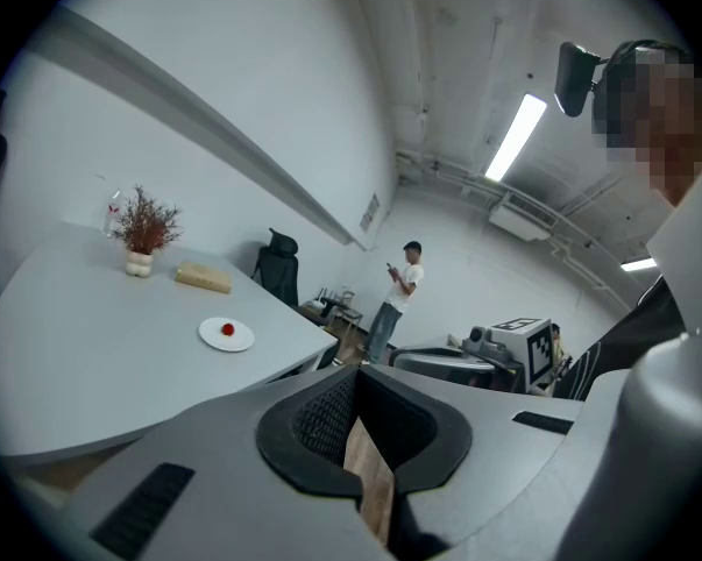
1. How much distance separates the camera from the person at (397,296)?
roughly 2.200 m
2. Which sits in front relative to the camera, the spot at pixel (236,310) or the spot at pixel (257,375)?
the spot at pixel (257,375)
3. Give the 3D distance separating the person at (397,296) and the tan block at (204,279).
roughly 2.013 m
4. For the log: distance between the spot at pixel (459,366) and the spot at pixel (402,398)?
roughly 0.108 m
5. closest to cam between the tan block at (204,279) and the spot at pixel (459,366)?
the spot at pixel (459,366)
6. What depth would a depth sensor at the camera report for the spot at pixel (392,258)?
roughly 3.098 m
